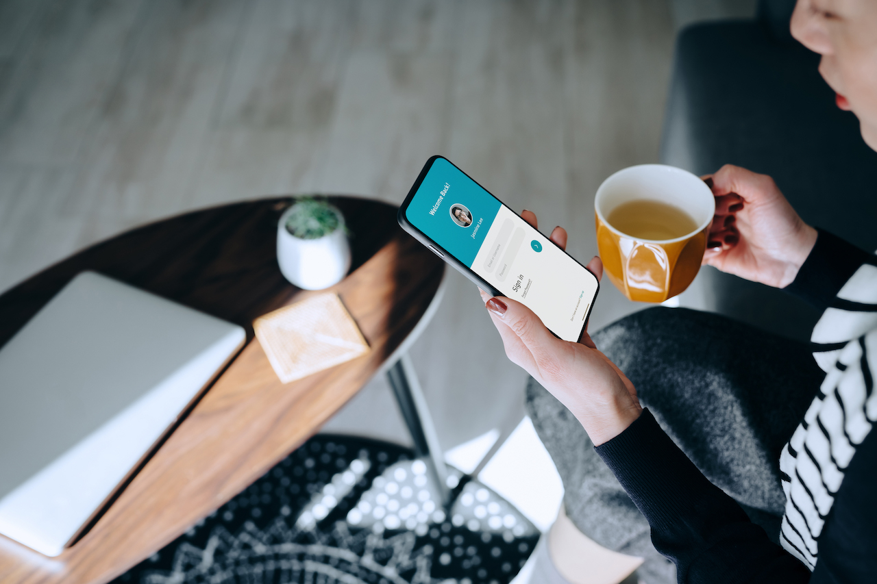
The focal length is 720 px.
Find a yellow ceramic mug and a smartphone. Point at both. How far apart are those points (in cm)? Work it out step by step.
Yellow ceramic mug: pixel (650, 255), depth ≈ 49.5 cm
Smartphone: pixel (497, 247), depth ≈ 54.4 cm
Gap in the image plane ≈ 10.1 cm
Depth gap = 54.4 − 49.5 = 4.9 cm
Straight-line distance = √(gap in the image plane² + depth gap²) = √(10.1² + 4.9²) = 11.2 cm
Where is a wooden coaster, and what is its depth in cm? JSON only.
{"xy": [309, 337], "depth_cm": 66.6}
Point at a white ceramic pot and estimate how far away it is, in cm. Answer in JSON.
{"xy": [312, 257], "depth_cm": 66.2}
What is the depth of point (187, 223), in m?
0.764
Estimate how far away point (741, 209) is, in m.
0.587
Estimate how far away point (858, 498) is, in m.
0.413
